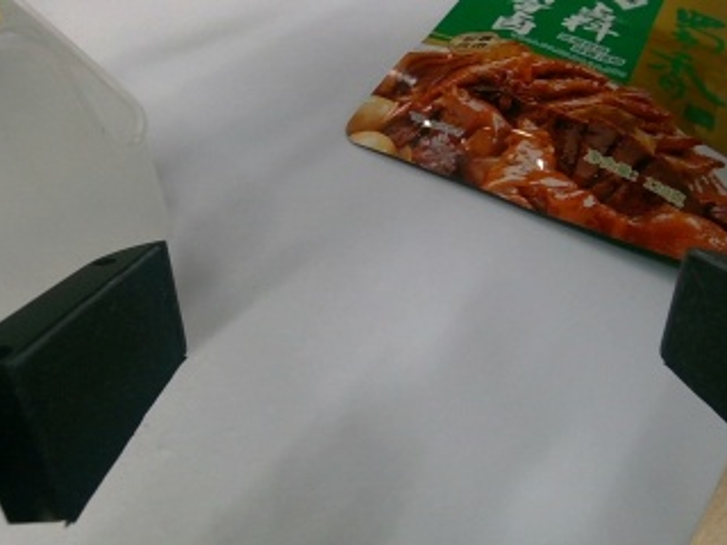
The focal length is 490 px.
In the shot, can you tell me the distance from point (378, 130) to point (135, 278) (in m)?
0.156

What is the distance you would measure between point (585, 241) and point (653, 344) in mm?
46

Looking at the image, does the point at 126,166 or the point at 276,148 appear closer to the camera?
the point at 126,166

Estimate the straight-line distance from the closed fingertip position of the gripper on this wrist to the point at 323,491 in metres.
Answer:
0.069

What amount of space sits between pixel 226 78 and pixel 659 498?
0.808 ft

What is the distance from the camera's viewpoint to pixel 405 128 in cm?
21.6

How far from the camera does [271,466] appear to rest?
5.50 inches

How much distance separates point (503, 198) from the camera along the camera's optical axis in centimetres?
19.7

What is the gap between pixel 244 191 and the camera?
0.201 meters

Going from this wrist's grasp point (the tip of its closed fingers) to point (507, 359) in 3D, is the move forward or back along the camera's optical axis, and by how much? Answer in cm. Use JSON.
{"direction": "forward", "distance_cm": 4.8}

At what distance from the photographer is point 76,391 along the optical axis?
69mm

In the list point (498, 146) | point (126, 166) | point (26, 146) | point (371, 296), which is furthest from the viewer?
point (498, 146)

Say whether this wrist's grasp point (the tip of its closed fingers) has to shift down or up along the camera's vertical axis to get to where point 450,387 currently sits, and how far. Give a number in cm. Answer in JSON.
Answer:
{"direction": "down", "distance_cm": 3.4}

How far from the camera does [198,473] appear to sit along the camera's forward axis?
0.455ft

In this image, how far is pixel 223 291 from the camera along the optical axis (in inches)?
6.82

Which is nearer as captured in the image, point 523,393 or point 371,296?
point 523,393

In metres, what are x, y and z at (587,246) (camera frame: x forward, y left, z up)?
(0.187, -0.087, 0.010)

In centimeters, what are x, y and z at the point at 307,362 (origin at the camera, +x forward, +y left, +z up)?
(15.8, 1.7, -2.9)

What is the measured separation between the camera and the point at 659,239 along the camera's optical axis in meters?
0.181

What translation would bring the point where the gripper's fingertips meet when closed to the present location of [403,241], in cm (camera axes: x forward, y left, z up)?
(7.6, 0.0, 1.4)

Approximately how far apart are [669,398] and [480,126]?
129 mm

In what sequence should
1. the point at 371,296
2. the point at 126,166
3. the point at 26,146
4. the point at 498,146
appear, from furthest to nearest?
the point at 498,146, the point at 371,296, the point at 126,166, the point at 26,146

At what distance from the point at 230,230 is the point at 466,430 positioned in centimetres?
11.1

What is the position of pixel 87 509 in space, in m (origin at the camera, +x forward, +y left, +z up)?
(0.134, 0.073, -0.063)

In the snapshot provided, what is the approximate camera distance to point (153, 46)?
261 mm

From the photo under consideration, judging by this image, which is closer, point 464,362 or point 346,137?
point 464,362
